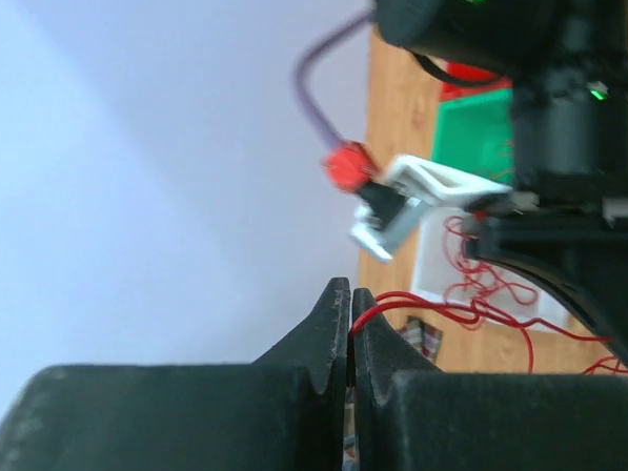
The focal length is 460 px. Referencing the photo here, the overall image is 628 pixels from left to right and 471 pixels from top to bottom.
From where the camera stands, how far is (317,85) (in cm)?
81.6

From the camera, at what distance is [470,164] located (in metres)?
0.574

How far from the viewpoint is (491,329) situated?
1.760 feet

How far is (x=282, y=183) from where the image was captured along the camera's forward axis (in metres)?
0.769

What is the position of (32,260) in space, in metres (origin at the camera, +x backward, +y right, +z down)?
(-0.600, -0.353, 0.031)

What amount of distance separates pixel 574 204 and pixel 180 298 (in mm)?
591

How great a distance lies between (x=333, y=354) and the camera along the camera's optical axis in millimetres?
86

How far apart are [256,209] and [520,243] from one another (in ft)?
1.933

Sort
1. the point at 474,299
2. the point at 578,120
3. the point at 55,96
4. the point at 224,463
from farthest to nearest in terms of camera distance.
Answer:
the point at 55,96 → the point at 474,299 → the point at 578,120 → the point at 224,463

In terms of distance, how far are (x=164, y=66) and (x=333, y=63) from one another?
0.301 metres

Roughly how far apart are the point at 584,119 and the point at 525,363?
0.380 metres

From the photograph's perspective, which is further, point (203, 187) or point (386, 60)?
point (386, 60)

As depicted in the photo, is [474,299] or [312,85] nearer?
[474,299]

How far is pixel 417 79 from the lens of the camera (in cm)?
72.6

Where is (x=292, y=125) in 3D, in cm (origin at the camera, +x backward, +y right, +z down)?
(-78.7, -3.5, -18.9)

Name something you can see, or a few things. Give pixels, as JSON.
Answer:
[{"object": "red cable", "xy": [428, 305]}]

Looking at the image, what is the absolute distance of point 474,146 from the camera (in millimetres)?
571

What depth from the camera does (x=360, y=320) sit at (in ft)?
0.356
